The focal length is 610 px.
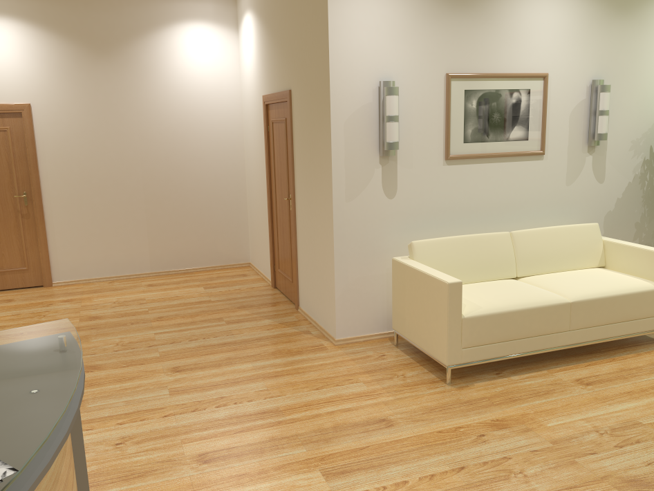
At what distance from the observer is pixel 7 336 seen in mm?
2067

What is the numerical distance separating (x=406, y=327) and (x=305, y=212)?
1.46m

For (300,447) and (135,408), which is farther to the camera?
(135,408)

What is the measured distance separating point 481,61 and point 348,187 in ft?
5.05

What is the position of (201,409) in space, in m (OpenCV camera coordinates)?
(-0.82, 1.07, 4.00)

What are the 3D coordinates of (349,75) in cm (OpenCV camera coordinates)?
(17, -131, 473)

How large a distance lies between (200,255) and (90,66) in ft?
8.39

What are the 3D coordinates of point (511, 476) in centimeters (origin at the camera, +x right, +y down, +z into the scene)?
(95, 119, 316)

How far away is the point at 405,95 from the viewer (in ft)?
16.1

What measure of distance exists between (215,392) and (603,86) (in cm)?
416

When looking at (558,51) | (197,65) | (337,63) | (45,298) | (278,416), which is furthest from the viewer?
(197,65)

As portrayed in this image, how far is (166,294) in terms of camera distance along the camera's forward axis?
6799mm

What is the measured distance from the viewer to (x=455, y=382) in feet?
14.2

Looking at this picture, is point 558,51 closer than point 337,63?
No

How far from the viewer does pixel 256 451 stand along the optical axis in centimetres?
347

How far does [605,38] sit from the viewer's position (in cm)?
547

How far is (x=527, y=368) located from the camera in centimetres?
453

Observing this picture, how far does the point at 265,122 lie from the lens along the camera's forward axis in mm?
6572

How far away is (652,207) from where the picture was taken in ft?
19.7

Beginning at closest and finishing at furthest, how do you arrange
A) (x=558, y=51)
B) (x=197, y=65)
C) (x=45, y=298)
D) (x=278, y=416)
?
(x=278, y=416) < (x=558, y=51) < (x=45, y=298) < (x=197, y=65)

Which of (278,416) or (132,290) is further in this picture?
(132,290)

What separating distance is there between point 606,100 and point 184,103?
4.66 m

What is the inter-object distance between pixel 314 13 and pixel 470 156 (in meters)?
1.73
